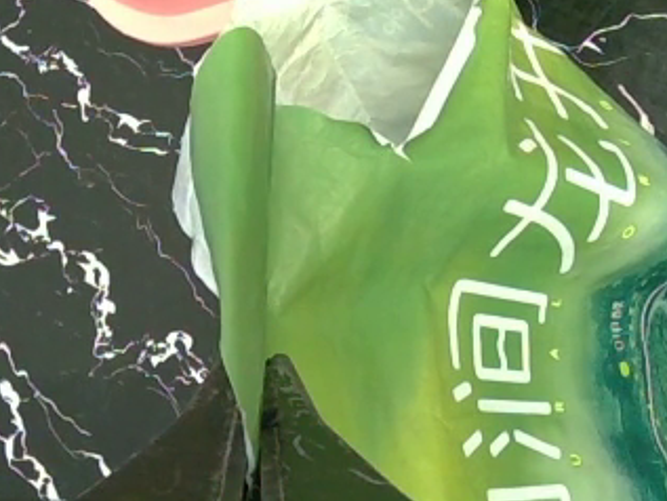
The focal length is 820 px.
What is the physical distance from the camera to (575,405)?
22.4 cm

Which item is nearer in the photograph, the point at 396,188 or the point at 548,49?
the point at 396,188

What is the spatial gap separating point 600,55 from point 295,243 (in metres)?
0.267

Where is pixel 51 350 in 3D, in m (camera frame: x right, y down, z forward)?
(-0.175, 0.062, 0.497)

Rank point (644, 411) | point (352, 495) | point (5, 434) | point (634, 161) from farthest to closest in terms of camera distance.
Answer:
1. point (5, 434)
2. point (644, 411)
3. point (634, 161)
4. point (352, 495)

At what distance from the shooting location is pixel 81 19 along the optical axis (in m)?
0.489

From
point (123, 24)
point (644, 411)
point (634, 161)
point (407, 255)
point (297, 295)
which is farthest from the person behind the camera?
point (123, 24)

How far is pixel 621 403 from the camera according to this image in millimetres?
239

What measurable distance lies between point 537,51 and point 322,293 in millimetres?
111

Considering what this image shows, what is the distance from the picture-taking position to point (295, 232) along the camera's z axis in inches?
5.87

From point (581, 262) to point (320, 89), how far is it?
0.276 feet

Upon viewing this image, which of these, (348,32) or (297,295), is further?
(348,32)

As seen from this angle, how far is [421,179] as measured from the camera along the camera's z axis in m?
0.171

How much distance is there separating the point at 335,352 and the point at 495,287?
0.059 metres

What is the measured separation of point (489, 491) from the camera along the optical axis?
19.1cm

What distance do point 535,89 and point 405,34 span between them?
0.163 feet

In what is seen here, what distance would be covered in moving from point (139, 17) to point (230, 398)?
28.8 cm

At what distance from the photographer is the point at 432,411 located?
18.2 centimetres

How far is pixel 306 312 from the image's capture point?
0.507ft

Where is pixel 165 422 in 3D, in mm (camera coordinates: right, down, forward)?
(-97, 98, 463)

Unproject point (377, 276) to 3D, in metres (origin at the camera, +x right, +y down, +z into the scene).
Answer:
(0.009, 0.006, 0.173)

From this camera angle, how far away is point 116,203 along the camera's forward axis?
0.478 meters

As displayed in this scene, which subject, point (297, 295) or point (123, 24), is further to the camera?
point (123, 24)
